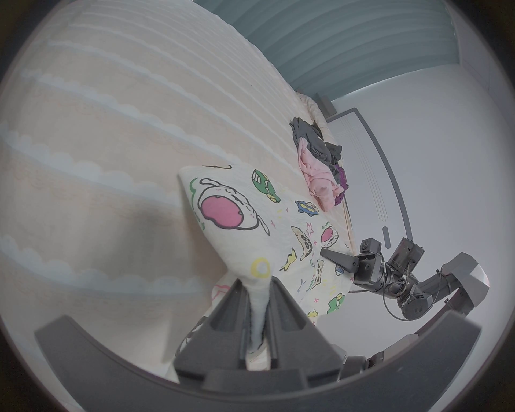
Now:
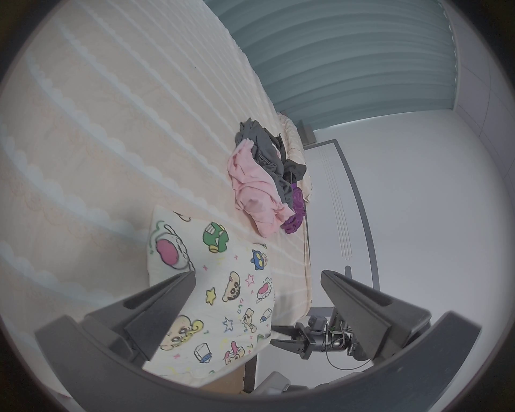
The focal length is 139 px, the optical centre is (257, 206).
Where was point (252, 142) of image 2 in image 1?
[305, 139]
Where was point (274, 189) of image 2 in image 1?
[331, 175]
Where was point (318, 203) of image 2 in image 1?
[350, 173]
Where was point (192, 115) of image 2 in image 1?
[274, 134]
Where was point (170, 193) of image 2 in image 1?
[289, 196]
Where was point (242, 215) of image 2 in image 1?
[314, 198]
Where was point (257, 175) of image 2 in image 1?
[319, 167]
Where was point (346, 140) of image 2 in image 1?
[366, 107]
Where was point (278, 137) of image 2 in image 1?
[315, 125]
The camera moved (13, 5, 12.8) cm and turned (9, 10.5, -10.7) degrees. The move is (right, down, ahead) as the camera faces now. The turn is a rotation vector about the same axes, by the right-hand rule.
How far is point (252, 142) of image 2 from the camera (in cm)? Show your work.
Match in image 1: (305, 139)
Lens distortion: too large to triangulate
Estimated depth ≈ 37.0 cm
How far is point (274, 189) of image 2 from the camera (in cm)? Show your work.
Match in image 1: (331, 175)
Lens distortion: too large to triangulate
Estimated depth ≈ 32.9 cm
